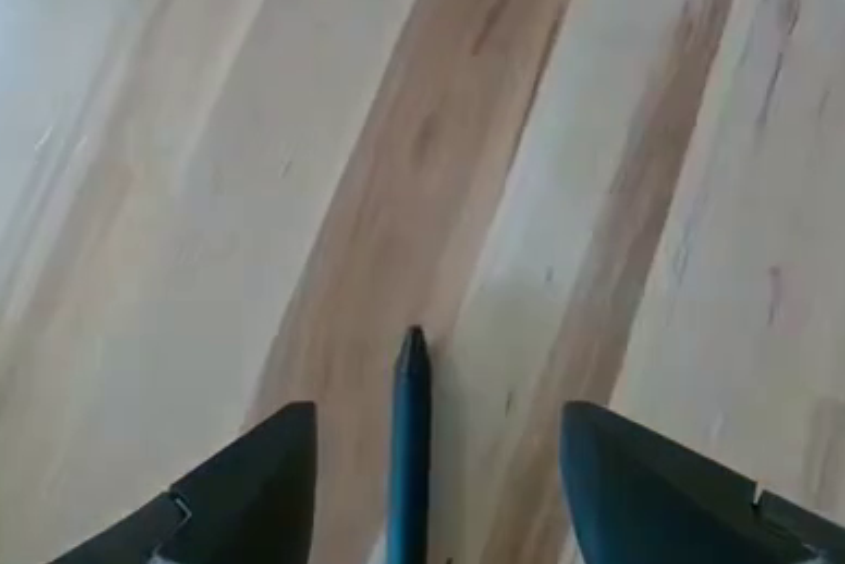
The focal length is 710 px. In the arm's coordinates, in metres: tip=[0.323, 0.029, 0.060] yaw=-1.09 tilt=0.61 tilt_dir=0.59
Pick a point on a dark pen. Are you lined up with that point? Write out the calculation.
Dark pen: pixel (410, 506)
Where the gripper would land if lowered straight down: (451, 462)
Error right in the image ≈ -0.010 m
Error up in the image ≈ -0.011 m
Image right, in the arm's axes = (cos(yaw), sin(yaw)) = (cos(-1.09), sin(-1.09)) = (0.462, -0.887)
Image up, in the arm's axes = (-sin(yaw), cos(yaw)) = (0.887, 0.462)
Move = error right × image right + error up × image up = -0.010 × (0.462, -0.887) + (-0.011) × (0.887, 0.462) = (-0.014, 0.004) m
Target = tip + move = (0.323, 0.029) + (-0.014, 0.004) = (0.309, 0.033) m
Distance to move = √((-0.014)² + 0.004²) = 0.015 m
Lined up (within 0.02 m)? 0.015 < 0.02, so yes
